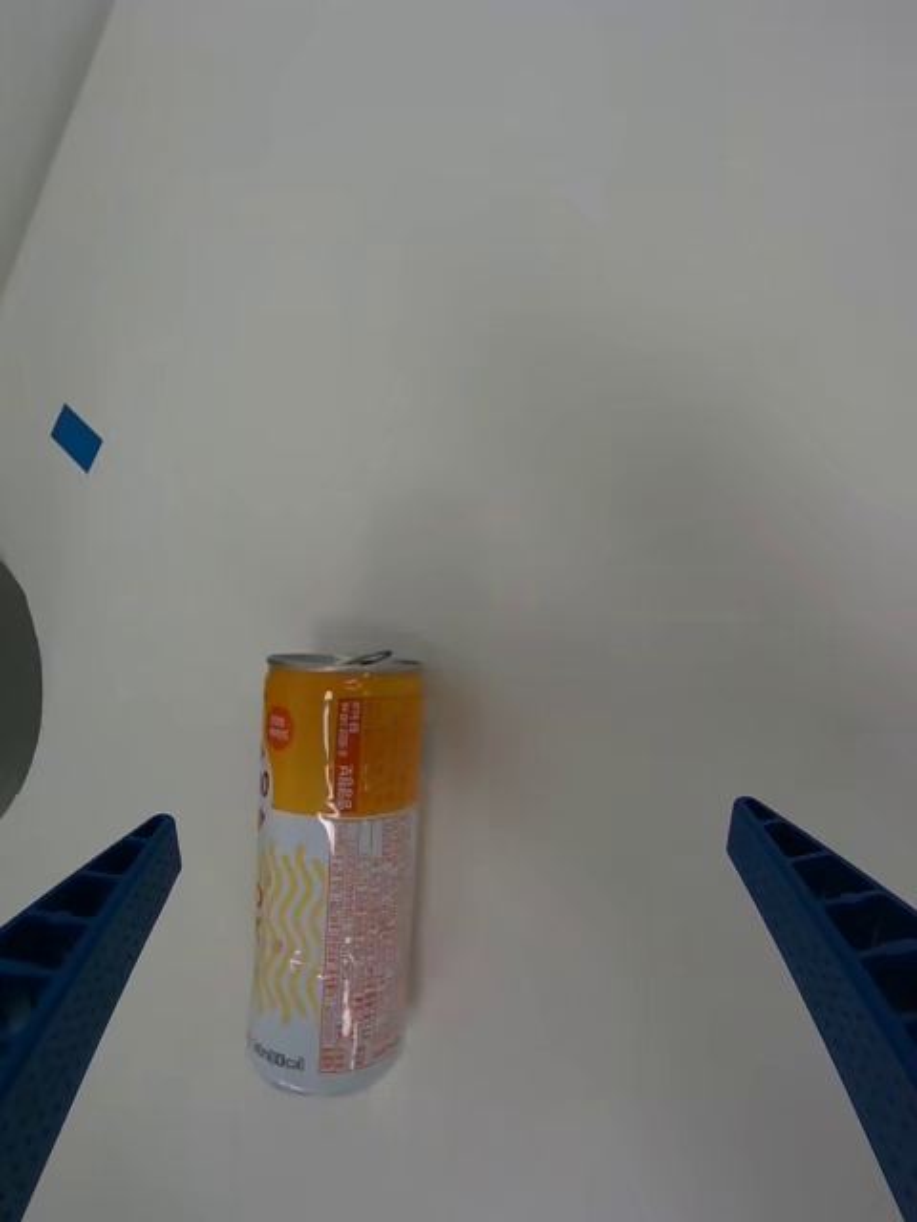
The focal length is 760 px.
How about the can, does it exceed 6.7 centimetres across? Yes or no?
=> No.
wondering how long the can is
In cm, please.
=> 13.1 centimetres.
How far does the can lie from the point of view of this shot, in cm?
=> 22.3 centimetres.
